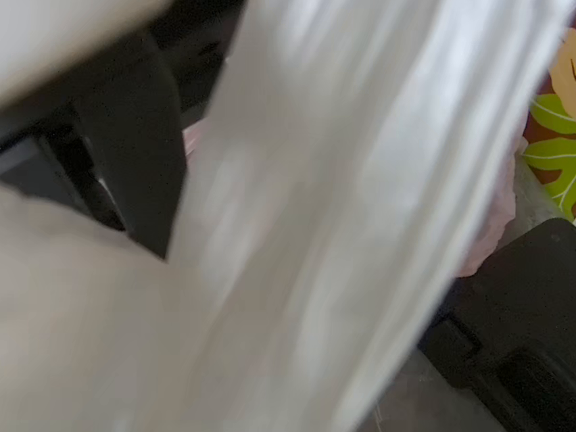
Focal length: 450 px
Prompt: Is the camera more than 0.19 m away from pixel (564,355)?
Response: yes

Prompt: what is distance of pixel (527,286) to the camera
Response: 0.455 m

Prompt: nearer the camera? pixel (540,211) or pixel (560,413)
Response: pixel (560,413)

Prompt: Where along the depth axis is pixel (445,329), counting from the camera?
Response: 0.425 m

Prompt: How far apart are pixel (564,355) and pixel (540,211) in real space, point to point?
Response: 0.252 m

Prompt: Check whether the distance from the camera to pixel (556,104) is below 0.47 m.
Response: no

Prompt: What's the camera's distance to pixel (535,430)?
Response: 0.401 m

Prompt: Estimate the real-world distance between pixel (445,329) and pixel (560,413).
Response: 0.101 m

